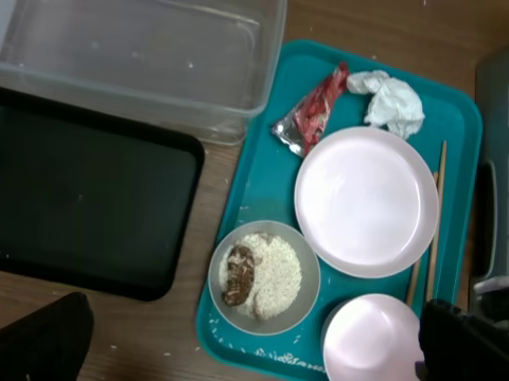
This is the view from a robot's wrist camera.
How should the TCP move, along its own three axes, to reach the teal tray at (283, 356)? Tell me briefly.
Should be 0.030 meters right, 0.275 meters down and 0.203 meters forward.

How big is the sideways gap from the hand to the black tray at (57, 191), and which way? Tell me briefly.
Just about 0.229 meters left.

Given the gripper's current pointing direction, how far ahead of the fingertips is the black tray at (57, 191)? Tell me briefly.
0.281 meters ahead.

